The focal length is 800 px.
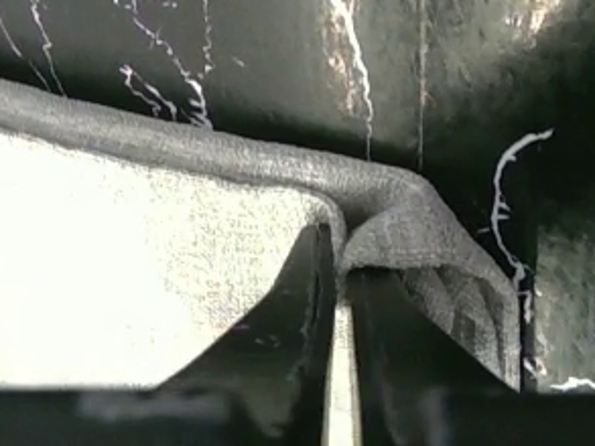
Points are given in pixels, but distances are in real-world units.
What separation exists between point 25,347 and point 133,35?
0.160 m

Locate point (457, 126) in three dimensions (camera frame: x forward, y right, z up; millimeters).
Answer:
(127, 26, 16)

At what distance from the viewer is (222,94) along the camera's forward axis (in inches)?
6.23

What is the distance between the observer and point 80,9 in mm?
171

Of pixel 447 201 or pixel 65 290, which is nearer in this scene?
pixel 447 201

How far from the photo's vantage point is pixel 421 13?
119mm

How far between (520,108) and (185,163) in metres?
0.076

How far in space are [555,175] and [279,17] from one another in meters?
0.054

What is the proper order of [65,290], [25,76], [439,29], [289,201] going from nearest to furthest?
[439,29] → [289,201] → [25,76] → [65,290]

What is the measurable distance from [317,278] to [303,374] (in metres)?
0.034

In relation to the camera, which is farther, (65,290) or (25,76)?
(65,290)

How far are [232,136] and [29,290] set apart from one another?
12.5 cm

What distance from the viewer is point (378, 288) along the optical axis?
0.366ft

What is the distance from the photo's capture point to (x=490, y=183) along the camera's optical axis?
130 millimetres

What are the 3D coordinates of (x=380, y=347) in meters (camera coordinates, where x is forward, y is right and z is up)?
(0.092, 0.010, -0.014)

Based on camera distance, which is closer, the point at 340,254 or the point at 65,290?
the point at 340,254

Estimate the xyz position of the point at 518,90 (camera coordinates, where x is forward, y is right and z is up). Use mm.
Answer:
(116, 33, 20)

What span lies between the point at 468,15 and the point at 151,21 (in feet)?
0.234

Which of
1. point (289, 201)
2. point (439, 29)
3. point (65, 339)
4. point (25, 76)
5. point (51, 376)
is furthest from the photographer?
point (51, 376)

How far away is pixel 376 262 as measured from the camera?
12.9cm

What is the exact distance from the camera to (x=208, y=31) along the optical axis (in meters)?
0.150

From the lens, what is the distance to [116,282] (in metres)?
0.215

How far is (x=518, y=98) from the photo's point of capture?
0.117 m
